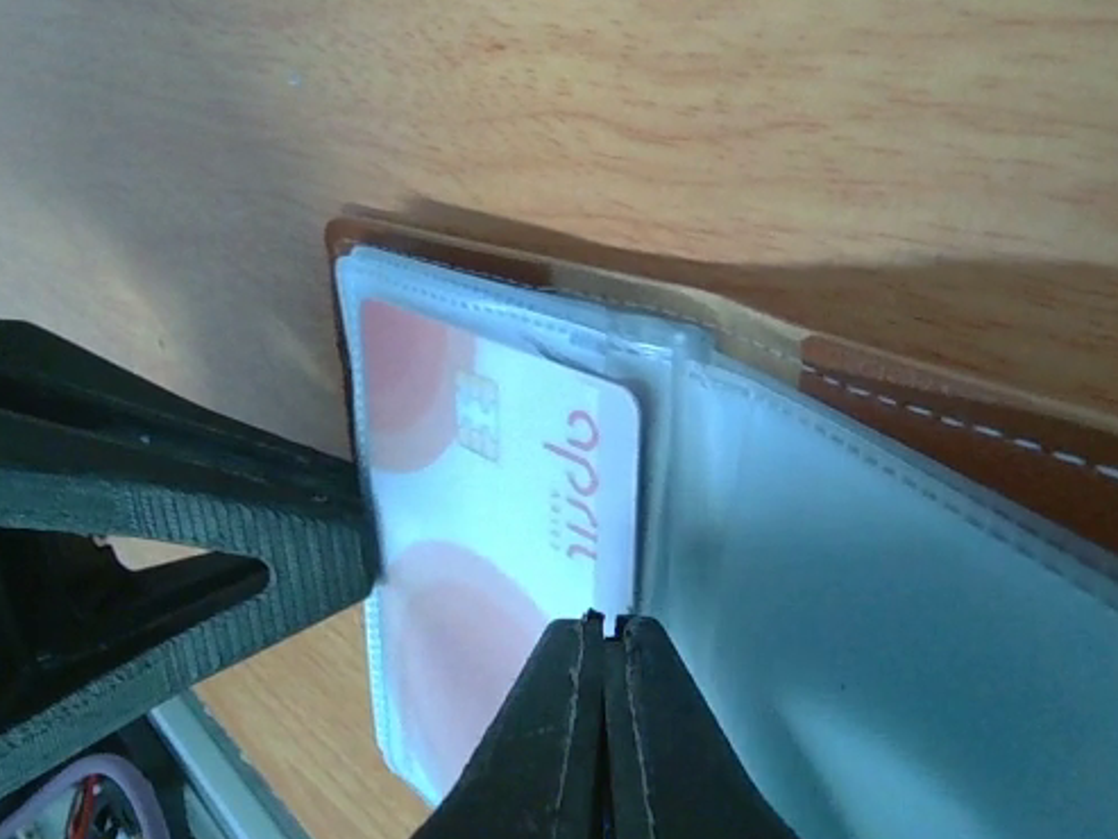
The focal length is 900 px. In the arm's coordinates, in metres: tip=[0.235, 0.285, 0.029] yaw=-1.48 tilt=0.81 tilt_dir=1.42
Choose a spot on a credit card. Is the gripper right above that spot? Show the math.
Credit card: pixel (490, 493)
Going straight down, the gripper lands at: (721, 597)
Gap right in the image ≈ -0.026 m
Gap up in the image ≈ 0.010 m
Image right, in the arm's axes = (cos(yaw), sin(yaw)) = (cos(-1.48), sin(-1.48)) = (0.091, -0.996)
Image up, in the arm's axes = (-sin(yaw), cos(yaw)) = (0.996, 0.091)
Move = gap right × image right + gap up × image up = -0.026 × (0.091, -0.996) + 0.010 × (0.996, 0.091) = (0.008, 0.027) m
Goal = tip + move = (0.235, 0.285) + (0.008, 0.027) = (0.243, 0.312) m
Length of the move = √(0.008² + 0.027²) = 0.028 m
Lined up (within 0.02 m)? 0.028 ≥ 0.02, so no
